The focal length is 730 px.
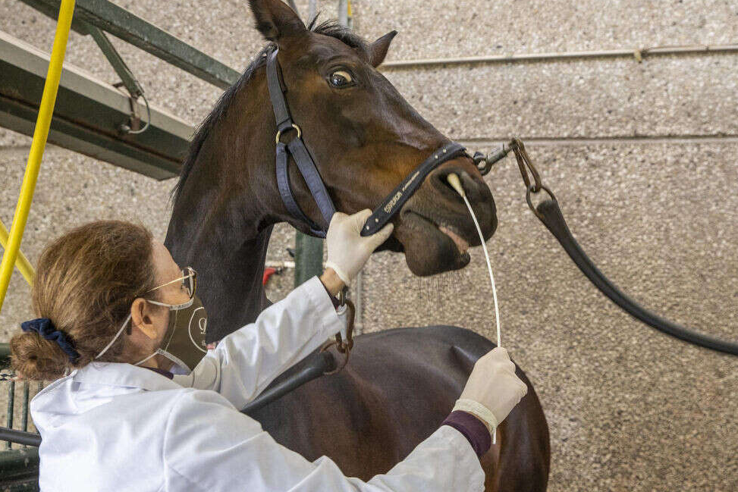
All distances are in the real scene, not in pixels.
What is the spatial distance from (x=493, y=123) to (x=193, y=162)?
6.01 ft

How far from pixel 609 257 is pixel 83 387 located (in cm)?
247

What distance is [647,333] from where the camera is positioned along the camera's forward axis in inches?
114

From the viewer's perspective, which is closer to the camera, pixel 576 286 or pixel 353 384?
pixel 353 384

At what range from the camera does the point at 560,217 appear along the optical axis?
132 cm

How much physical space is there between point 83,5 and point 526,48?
6.21 ft

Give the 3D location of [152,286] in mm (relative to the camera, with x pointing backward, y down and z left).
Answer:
(-924, 52, 272)

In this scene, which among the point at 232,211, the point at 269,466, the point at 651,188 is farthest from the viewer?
the point at 651,188

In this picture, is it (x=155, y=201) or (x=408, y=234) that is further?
(x=155, y=201)

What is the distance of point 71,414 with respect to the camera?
2.88 ft

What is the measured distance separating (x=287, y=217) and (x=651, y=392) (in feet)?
6.57

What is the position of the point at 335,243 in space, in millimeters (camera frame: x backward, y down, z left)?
(-1261, -3, 57)

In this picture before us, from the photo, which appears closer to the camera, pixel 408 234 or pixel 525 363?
pixel 408 234

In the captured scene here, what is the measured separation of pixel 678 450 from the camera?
280 cm

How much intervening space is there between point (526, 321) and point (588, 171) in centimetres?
67

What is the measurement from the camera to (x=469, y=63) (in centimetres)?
318

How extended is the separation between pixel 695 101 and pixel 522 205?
0.80 meters

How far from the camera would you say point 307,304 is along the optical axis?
129 centimetres

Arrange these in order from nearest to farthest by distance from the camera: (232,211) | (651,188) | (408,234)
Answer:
(408,234) < (232,211) < (651,188)

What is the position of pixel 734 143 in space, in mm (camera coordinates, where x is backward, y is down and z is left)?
(-2894, -405, -1451)

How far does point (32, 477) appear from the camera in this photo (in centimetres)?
147

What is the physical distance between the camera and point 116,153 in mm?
2451

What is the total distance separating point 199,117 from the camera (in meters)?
3.37
